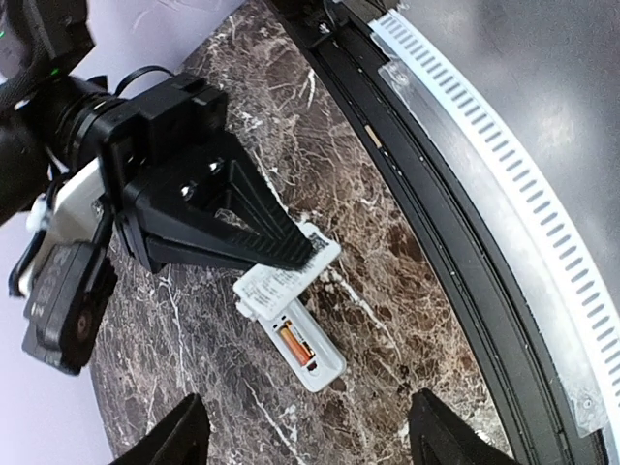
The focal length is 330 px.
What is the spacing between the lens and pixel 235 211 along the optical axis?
17.5cm

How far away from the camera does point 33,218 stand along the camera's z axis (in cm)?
10.4

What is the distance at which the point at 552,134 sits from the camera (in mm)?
225

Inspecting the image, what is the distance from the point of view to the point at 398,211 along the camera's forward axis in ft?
0.975

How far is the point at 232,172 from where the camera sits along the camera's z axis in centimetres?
16.5

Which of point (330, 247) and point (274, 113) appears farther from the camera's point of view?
point (274, 113)

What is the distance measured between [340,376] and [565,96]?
34.2 centimetres

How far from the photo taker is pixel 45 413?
46.9cm

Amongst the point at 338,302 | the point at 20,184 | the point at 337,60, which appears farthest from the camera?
the point at 337,60

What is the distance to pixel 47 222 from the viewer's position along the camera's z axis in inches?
4.30

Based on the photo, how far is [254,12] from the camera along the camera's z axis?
469mm

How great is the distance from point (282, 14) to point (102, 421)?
0.830 meters

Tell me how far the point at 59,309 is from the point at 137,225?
0.188 ft

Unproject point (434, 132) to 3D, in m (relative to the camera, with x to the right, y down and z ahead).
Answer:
(0.125, -0.096, 0.287)

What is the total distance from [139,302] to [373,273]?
1.293 feet

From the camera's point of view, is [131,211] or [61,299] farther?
[131,211]

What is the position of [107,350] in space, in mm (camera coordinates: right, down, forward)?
(-377, 225, 542)

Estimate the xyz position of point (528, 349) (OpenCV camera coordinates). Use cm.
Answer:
(18.5, 9.4, 21.7)

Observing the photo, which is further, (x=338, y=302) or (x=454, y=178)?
(x=338, y=302)

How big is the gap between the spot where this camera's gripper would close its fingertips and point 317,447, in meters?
0.265

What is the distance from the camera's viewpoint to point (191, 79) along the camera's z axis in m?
0.145

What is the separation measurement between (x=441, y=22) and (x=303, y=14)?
0.631 feet

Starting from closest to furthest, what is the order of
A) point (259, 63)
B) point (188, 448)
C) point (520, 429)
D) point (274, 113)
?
point (188, 448) → point (520, 429) → point (274, 113) → point (259, 63)

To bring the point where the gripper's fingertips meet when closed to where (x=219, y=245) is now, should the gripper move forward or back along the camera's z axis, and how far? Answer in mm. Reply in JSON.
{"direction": "forward", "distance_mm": 52}

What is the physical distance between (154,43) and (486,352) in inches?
29.23

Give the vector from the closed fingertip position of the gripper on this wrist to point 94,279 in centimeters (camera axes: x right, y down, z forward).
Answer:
(-8.5, -3.6, 2.2)

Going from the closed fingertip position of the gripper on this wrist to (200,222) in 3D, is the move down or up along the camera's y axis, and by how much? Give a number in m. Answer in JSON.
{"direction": "up", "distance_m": 0.059}
